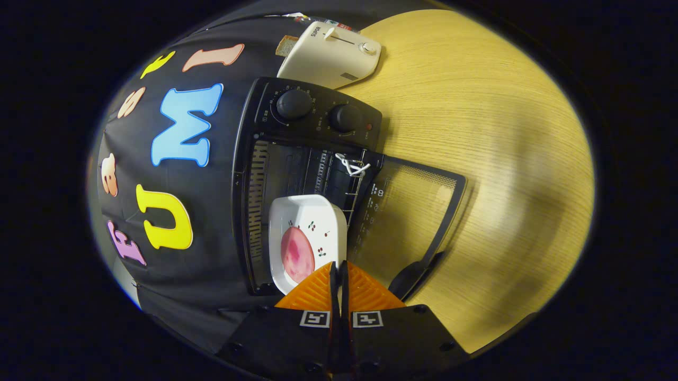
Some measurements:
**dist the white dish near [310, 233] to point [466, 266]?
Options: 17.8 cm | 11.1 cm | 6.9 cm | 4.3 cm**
17.8 cm

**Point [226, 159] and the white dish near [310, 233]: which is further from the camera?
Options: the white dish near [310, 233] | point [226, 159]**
point [226, 159]

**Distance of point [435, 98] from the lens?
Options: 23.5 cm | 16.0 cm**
16.0 cm

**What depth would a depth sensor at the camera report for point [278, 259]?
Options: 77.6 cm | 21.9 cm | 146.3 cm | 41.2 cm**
21.9 cm

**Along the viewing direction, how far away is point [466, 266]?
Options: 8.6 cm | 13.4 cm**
13.4 cm

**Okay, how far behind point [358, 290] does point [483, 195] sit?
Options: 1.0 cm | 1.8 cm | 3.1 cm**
3.1 cm

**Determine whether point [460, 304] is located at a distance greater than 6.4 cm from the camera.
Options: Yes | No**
Yes

